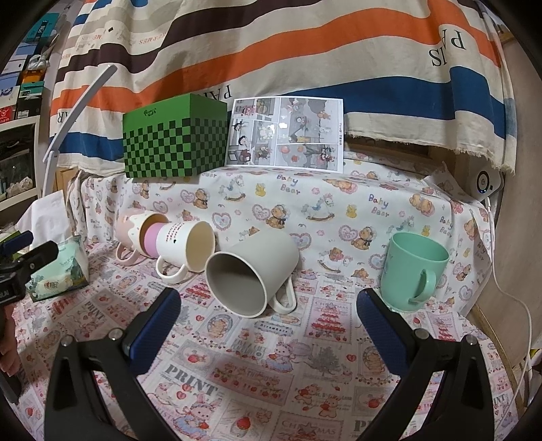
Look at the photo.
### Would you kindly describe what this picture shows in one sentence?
Several cups, a checkered box and a printed case rest on a surface covered with teddy bear patterned fabric, with a striped cloth behind them and dark gripper fingers at the edges of the view.

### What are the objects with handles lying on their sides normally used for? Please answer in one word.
Drinking

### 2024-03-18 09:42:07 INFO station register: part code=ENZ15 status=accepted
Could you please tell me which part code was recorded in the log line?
The recorded part code is ENZ15.

### how far past the green cup at (412, 270) is the spot at (288, 131), depth-wise
Give it in meters.
0.161

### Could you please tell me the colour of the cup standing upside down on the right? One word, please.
Green

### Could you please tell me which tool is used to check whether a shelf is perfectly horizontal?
A spirit level

